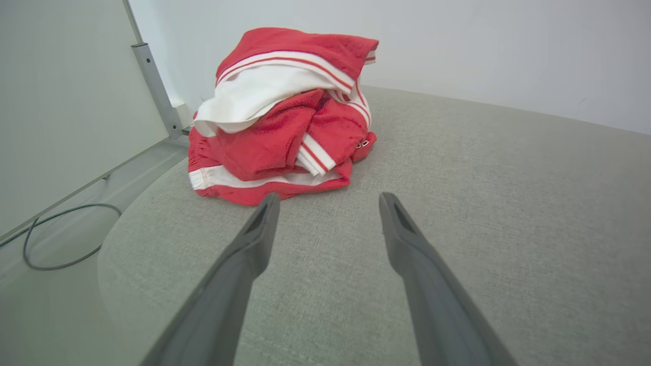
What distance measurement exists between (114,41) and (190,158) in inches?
28.25

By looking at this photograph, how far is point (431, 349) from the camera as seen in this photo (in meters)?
0.06

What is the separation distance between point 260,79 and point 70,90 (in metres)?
0.71

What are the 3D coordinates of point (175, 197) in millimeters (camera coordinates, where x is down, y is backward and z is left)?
(5, -256, 160)

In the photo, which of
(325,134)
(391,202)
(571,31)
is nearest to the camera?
(391,202)

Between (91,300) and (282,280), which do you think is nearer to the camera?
(282,280)

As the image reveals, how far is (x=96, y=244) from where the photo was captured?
596 millimetres

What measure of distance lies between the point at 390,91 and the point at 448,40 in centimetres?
23.3

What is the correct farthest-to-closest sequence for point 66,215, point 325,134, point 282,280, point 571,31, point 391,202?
point 66,215 > point 571,31 > point 325,134 > point 282,280 > point 391,202

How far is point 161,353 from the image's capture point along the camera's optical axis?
5.0 cm

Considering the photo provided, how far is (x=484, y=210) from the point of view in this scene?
0.22 m

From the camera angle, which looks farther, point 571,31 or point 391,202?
point 571,31

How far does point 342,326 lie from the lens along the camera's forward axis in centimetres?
16.8

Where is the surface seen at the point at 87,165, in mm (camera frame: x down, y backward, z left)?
(-78, -661, 677)

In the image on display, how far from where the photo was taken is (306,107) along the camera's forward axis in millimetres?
231

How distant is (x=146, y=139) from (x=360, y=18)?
0.76 m

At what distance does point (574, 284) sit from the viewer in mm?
171

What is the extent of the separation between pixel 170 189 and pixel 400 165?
0.836 ft

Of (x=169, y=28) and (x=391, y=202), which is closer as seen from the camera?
(x=391, y=202)

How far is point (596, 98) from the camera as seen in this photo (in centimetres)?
48.9

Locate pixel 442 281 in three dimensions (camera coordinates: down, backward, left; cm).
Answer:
(2.5, -6.7, -3.2)

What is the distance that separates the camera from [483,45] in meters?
0.51

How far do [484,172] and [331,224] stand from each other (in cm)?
17.4
